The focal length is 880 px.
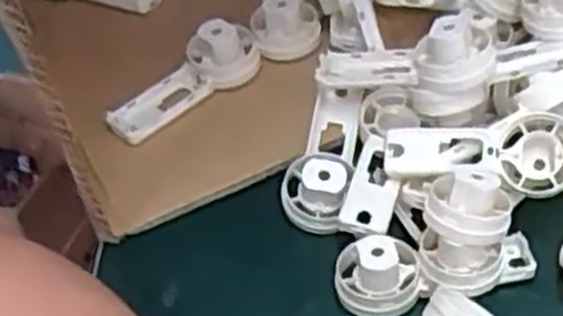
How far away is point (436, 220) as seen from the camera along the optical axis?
15.25 inches

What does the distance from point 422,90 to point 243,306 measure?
0.137 metres

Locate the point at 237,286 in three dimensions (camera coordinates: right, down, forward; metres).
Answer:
(-0.021, 0.062, 0.426)

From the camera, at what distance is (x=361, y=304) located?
0.395 m

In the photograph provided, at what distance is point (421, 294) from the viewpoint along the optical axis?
0.399 m

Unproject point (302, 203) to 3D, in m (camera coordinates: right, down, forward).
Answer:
(0.011, 0.023, 0.436)

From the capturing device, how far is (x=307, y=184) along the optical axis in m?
0.435

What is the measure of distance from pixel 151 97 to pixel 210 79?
3.5cm

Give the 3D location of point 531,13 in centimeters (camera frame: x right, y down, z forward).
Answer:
(12.6, -7.3, 44.3)

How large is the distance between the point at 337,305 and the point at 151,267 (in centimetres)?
9.5

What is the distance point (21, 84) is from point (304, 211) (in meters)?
0.884

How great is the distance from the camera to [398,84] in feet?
1.478

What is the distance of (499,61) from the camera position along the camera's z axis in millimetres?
437

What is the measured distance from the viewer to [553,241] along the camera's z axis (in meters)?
0.405

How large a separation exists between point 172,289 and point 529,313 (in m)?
0.169

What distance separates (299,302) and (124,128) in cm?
14.3

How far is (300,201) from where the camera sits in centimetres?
43.5

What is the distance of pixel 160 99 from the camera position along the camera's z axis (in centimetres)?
50.9
